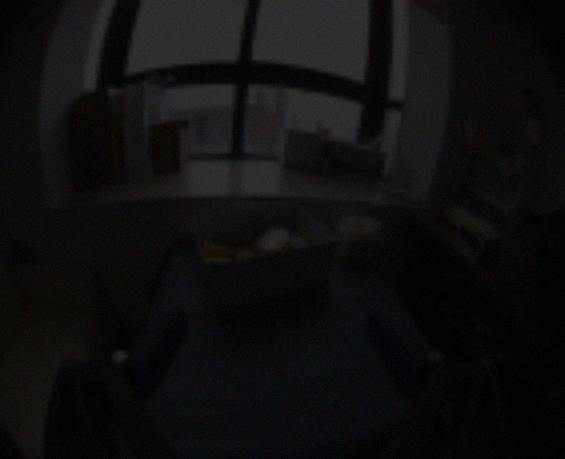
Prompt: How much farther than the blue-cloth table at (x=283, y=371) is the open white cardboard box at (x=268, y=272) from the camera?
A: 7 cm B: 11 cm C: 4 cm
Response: B: 11 cm

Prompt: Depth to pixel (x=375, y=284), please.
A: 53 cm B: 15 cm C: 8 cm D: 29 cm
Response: A: 53 cm

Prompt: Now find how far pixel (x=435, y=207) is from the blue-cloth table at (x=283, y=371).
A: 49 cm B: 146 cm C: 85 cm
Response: C: 85 cm

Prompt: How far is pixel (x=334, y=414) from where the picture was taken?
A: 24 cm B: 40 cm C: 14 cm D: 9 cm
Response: A: 24 cm

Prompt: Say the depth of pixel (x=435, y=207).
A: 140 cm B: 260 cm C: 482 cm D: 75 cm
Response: D: 75 cm

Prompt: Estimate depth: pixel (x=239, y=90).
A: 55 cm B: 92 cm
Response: B: 92 cm

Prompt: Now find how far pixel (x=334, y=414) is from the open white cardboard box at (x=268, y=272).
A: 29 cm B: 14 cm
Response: A: 29 cm

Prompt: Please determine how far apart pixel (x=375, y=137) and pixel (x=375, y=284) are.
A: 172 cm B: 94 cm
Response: B: 94 cm

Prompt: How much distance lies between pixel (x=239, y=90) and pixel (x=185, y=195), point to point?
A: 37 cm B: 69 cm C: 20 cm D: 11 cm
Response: B: 69 cm

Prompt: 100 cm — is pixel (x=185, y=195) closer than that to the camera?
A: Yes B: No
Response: A: Yes

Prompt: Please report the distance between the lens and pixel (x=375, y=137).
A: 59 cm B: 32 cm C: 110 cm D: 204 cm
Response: C: 110 cm

